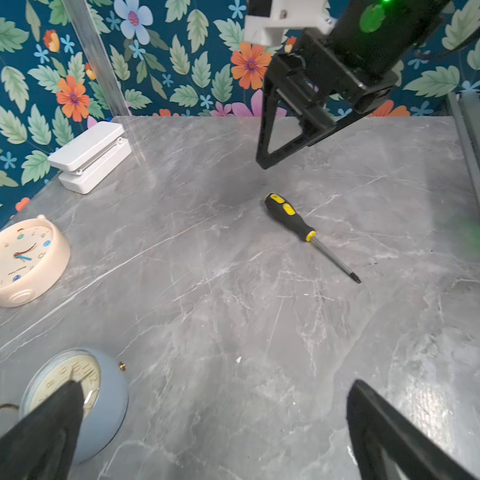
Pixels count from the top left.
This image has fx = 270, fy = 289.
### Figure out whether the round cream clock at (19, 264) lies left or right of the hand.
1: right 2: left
2: left

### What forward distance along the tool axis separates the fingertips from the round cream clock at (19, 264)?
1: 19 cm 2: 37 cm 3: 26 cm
3: 26 cm

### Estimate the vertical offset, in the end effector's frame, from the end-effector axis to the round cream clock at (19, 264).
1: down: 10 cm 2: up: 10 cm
1: down: 10 cm

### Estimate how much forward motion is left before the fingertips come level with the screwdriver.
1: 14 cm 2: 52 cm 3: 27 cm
3: 27 cm

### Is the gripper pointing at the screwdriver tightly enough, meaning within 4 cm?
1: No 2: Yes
1: No

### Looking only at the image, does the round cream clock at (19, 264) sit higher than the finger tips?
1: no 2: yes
2: yes

